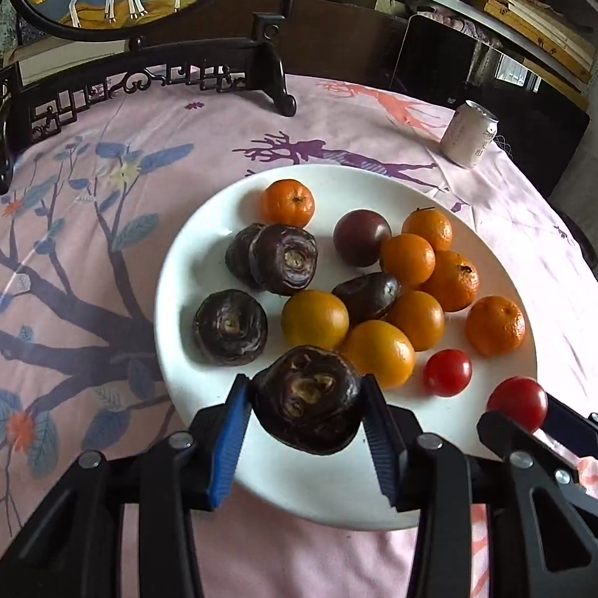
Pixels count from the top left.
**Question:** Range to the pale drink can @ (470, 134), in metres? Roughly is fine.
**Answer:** 0.34 m

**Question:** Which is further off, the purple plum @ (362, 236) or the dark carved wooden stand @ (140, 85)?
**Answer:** the dark carved wooden stand

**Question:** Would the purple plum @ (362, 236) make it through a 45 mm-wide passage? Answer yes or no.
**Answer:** yes

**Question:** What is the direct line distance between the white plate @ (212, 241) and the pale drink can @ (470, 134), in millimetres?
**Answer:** 370 mm

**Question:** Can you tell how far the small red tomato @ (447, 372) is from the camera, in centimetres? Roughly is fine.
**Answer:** 17 cm

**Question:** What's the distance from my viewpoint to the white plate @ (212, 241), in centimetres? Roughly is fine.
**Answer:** 20 cm

